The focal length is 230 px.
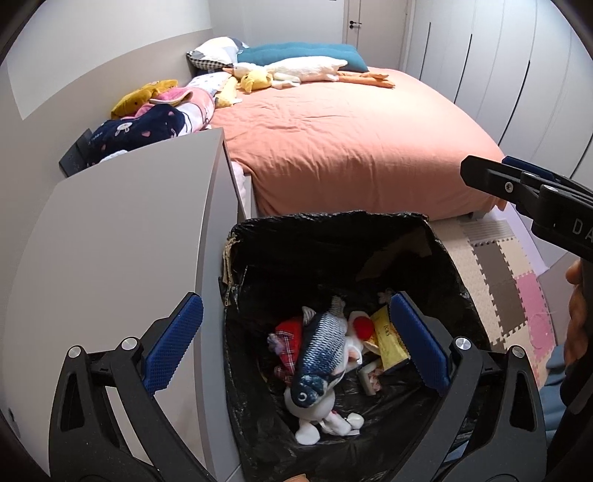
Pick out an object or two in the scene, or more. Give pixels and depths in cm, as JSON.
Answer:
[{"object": "bed", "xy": [352, 141], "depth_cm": 83.1}, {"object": "plush fish", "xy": [322, 356], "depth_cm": 30.2}]

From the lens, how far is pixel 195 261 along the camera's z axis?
7.97 inches

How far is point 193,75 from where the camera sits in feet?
4.330

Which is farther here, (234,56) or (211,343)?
(234,56)

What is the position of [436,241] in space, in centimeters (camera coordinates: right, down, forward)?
(21.4, 1.0, 31.0)

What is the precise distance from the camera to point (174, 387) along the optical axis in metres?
0.133

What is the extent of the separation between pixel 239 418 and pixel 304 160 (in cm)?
76.5

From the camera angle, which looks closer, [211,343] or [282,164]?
[211,343]

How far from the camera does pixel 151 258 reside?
203mm

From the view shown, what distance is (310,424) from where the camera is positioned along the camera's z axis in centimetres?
29.3

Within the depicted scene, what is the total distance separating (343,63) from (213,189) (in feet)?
5.000

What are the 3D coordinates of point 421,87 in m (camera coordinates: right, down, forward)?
(0.974, -1.165, 1.332)

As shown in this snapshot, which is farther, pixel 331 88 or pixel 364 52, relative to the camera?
pixel 364 52

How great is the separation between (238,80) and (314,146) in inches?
38.89

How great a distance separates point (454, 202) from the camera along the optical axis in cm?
100.3

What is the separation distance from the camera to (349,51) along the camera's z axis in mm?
1440

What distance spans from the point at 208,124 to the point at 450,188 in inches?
47.12

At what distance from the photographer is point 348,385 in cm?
36.7
